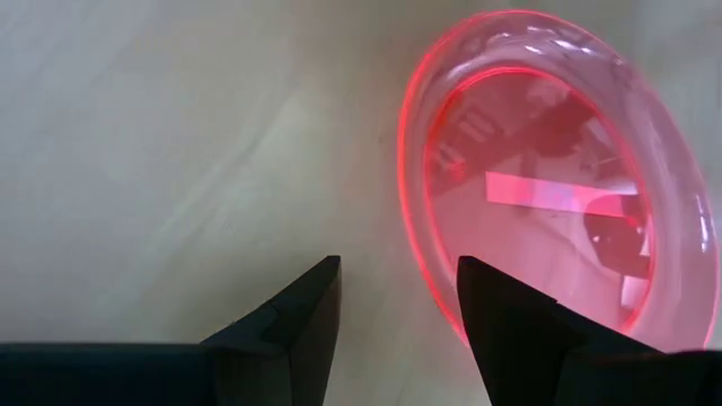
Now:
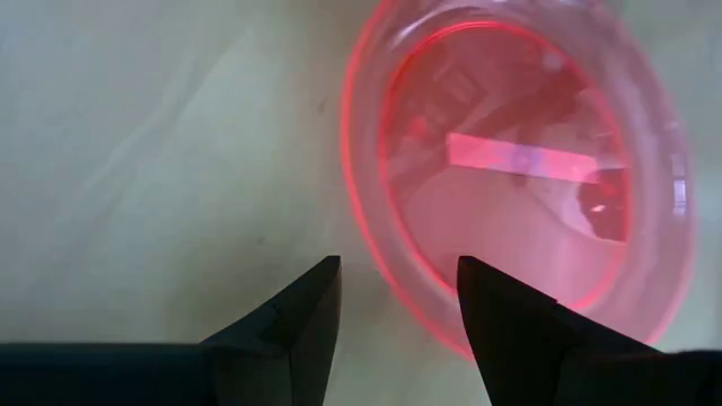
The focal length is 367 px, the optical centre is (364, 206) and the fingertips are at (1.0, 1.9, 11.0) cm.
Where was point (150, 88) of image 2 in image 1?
[227, 129]
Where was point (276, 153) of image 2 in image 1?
[335, 184]
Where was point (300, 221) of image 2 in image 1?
[352, 243]
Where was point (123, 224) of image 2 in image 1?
[205, 248]
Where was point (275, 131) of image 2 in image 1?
[335, 164]
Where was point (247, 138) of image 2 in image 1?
[310, 171]
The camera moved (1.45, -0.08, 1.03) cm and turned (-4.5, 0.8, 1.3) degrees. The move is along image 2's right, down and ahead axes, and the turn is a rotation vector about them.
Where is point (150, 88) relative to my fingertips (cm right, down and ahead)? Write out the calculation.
Same point in image 1: (227, 129)
Lens distortion: small
Without the rotation = (227, 129) rotated by (4.5, -0.8, -1.3) degrees = (216, 101)
Disparity in x = 216 - 150 = 66 px
Pixels from centre = 216 - 364 = -148 px
Depth = (focal length * move right - pixels from centre * move ahead) / disparity = (367 * 1.45 - (-148) * 1.03) / 66 = (532.15 - (-152.44)) / 66 = 684.59 / 66 = 10.4 cm
Right of the camera = (x - centre x) * depth / focal length = (150 - 364) * 10.4 / 367 = -6.1 cm
Down from the camera = (y - centre y) * depth / focal length = (88 - 206) * 10.4 / 367 = -3.3 cm
Offset = (right, down, depth) - fingertips = (-6.1, -3.3, 10.4) - (1.0, 1.9, 11.0) = (-7.1, -5.2, -0.6) cm
Between the fingers? no
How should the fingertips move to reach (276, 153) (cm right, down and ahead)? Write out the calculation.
Same point in image 1: (335, 184)
Lens distortion: small
Without the rotation = (335, 184) rotated by (4.5, -0.8, -1.3) degrees = (329, 156)
Disparity in x = 329 - 276 = 53 px
Pixels from centre = 329 - 364 = -35 px
Depth = (focal length * move right - pixels from centre * move ahead) / disparity = (367 * 1.45 - (-35) * 1.03) / 53 = (532.15 - (-36.05)) / 53 = 568.2 / 53 = 10.7 cm
Right of the camera = (x - centre x) * depth / focal length = (276 - 364) * 10.7 / 367 = -2.6 cm
Down from the camera = (y - centre y) * depth / focal length = (153 - 206) * 10.7 / 367 = -1.5 cm
Offset = (right, down, depth) - fingertips = (-2.6, -1.5, 10.7) - (1.0, 1.9, 11.0) = (-3.6, -3.4, -0.3) cm
Between the fingers? no
